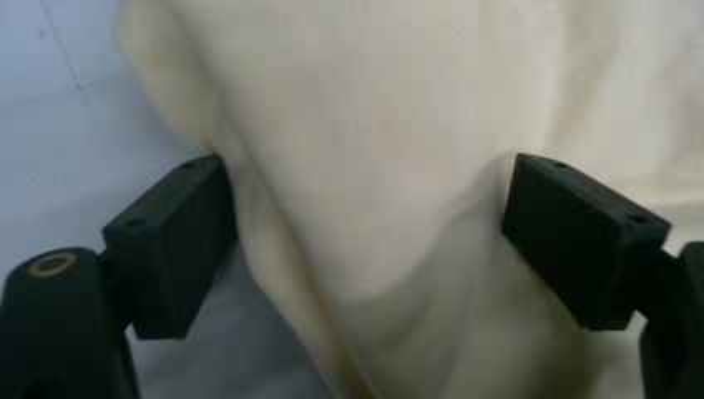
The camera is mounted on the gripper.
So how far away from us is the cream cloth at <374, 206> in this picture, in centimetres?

8.2 cm

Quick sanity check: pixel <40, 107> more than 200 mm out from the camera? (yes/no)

No

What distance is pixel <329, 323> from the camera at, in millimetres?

83 mm

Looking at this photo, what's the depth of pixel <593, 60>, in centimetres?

12.2 cm

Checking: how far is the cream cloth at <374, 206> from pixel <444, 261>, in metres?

0.025 m

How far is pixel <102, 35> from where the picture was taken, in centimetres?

9.6 cm

